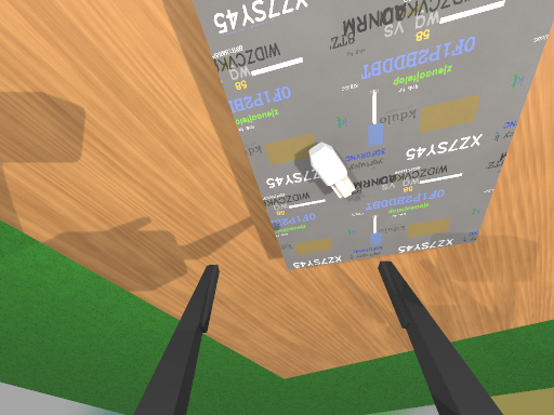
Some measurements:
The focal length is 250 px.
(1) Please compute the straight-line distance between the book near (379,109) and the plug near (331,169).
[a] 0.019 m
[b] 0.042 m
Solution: [b] 0.042 m
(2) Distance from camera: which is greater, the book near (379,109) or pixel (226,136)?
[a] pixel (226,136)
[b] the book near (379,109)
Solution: [a] pixel (226,136)
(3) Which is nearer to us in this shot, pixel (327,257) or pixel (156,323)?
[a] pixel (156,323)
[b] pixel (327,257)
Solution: [b] pixel (327,257)
